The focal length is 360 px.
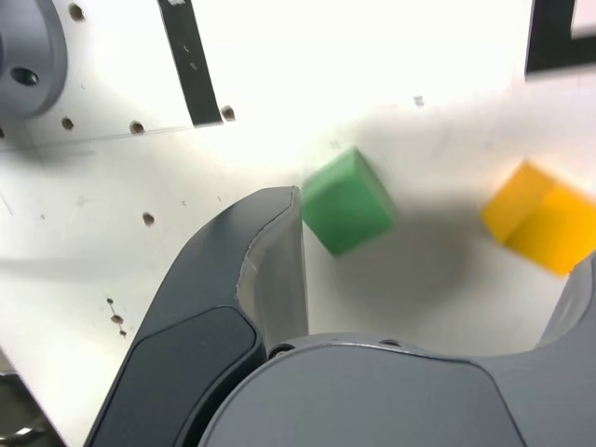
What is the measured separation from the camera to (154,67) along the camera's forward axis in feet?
0.712

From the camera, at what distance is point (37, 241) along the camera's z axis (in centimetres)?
29.8

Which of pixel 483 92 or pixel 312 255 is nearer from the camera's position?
pixel 483 92

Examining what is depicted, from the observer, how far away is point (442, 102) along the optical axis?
19.9 centimetres

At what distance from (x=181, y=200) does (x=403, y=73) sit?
0.166 m

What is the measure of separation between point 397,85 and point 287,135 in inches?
2.71

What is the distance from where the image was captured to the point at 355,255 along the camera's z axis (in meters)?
0.254

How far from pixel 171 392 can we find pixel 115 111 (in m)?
0.222

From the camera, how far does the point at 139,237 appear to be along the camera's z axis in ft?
0.913

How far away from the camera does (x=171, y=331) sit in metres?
0.072

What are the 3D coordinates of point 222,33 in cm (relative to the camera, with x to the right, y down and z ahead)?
(-4.1, -10.7, 20.2)

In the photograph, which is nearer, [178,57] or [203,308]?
[203,308]

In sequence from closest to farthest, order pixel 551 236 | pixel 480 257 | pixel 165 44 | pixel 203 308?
pixel 203 308 → pixel 551 236 → pixel 165 44 → pixel 480 257

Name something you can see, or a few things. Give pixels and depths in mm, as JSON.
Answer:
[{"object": "green cube", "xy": [347, 202], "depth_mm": 192}, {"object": "yellow cube", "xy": [542, 217], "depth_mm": 179}]

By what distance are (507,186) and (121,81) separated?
0.241 metres

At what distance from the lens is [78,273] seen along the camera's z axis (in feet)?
1.008

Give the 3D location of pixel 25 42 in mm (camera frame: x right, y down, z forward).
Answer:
(-155, -104, 207)

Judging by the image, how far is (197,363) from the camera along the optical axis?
6.5 centimetres
